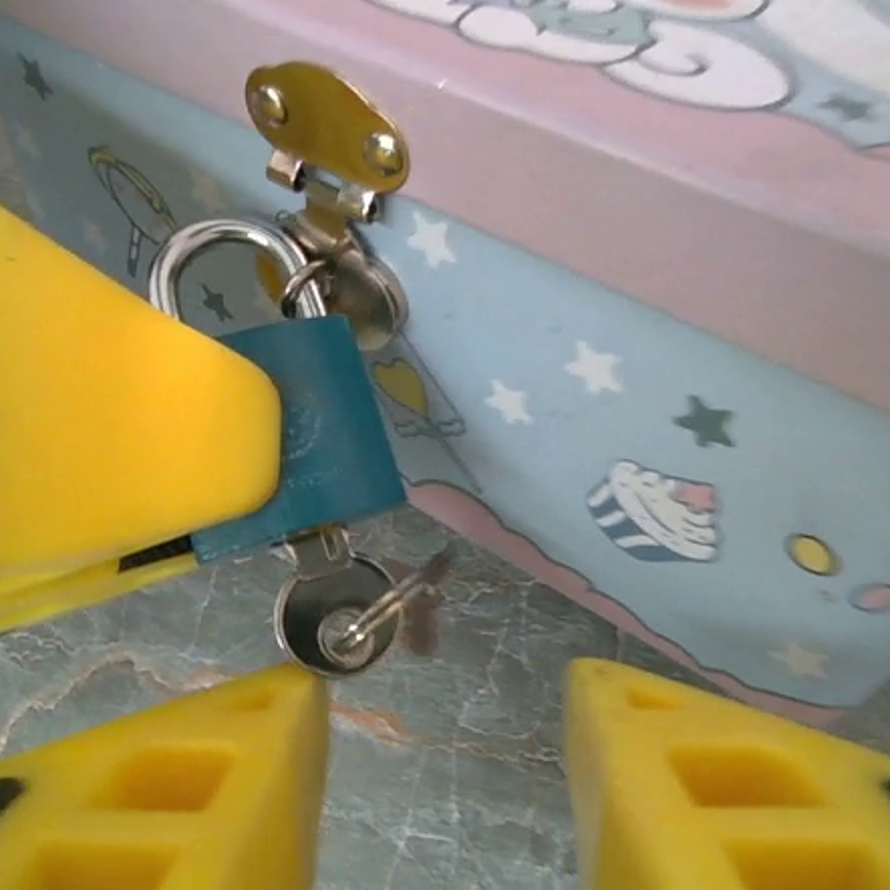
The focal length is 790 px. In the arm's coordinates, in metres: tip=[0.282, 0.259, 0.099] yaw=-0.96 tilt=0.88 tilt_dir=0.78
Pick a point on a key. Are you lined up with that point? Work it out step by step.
Key: at (337, 623)
Spot straight below the gripper: (529, 715)
Offset right in the image ~ -0.012 m
Offset up in the image ~ 0.009 m
Image right, in the arm's axes = (cos(yaw), sin(yaw)) = (cos(-0.96), sin(-0.96)) = (0.574, -0.819)
Image up, in the arm's axes = (-sin(yaw), cos(yaw)) = (0.819, 0.574)
Move = offset right * image right + offset up * image up = -0.012 * (0.574, -0.819) + 0.009 * (0.819, 0.574) = (0.000, 0.015) m
New position = tip + move = (0.282, 0.259) + (0.000, 0.015) = (0.282, 0.274) m
Length of the move = sqrt(0.000**2 + 0.015**2) = 0.015 m
Lined up (within 0.02 m)? 0.015 < 0.02, so yes
